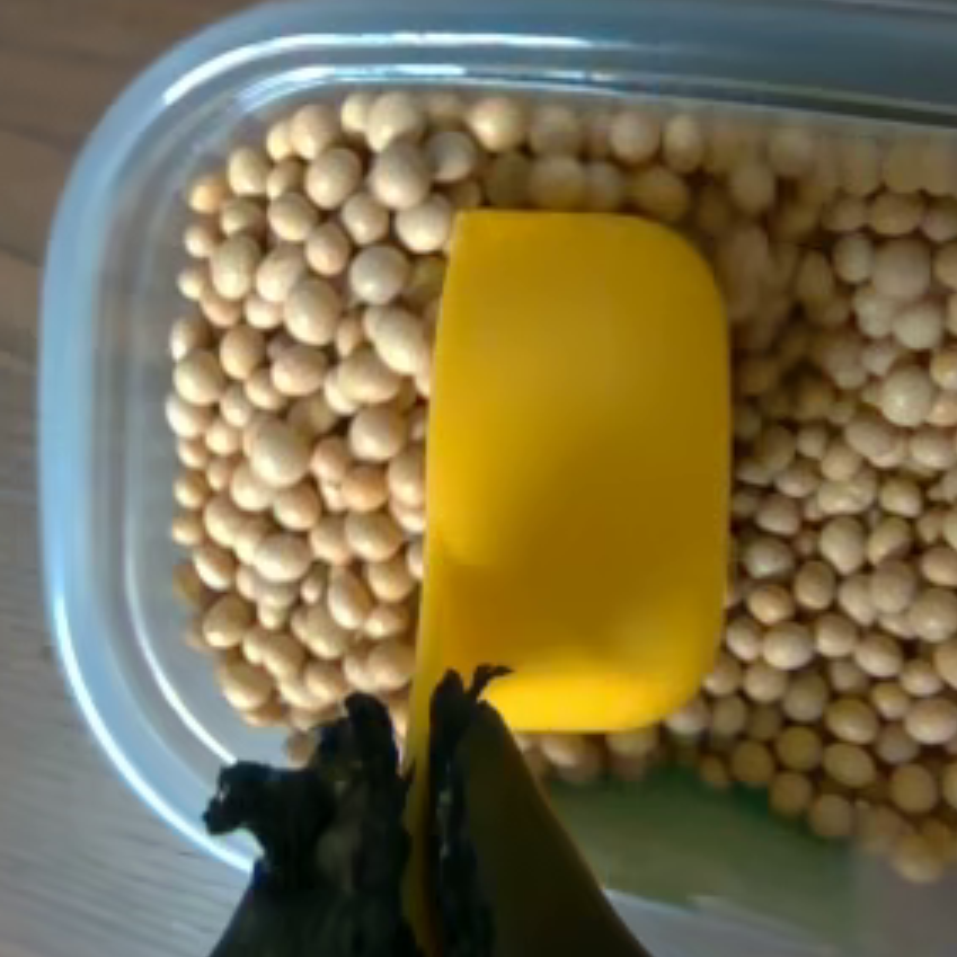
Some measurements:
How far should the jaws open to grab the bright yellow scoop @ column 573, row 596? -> about 3.3cm
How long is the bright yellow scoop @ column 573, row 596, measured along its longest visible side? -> about 5.5cm
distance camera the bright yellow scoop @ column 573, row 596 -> about 10.9cm
